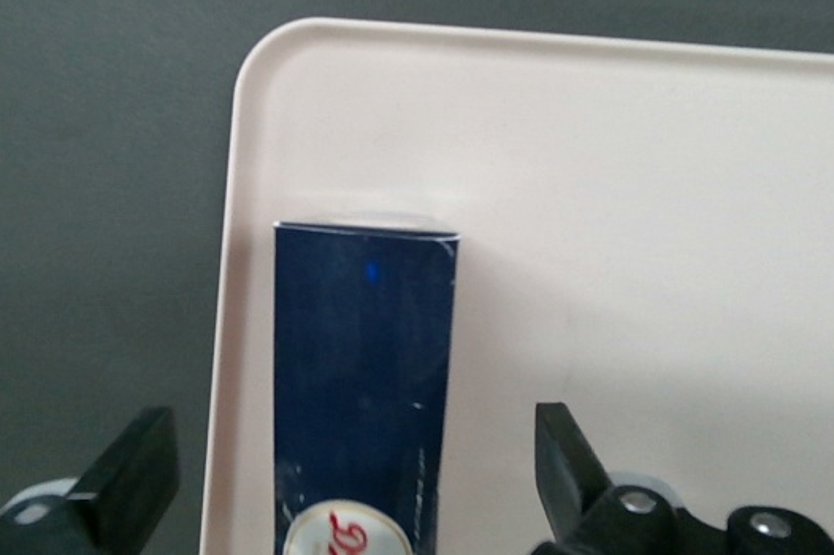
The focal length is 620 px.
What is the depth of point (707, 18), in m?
0.248
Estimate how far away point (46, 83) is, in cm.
25.7
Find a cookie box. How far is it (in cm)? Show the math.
Position in the image: (362, 389)
Endpoints: (275, 401), (445, 402)
Apparent size = sqrt((445 - 275)**2 + (402 - 401)**2) = 170 px
Physical size ~ 5.8 cm
Distance from the camera = focal length * physical size / apparent size = 620 * 5.8 / 170 = 21.2 cm
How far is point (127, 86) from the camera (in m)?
0.256
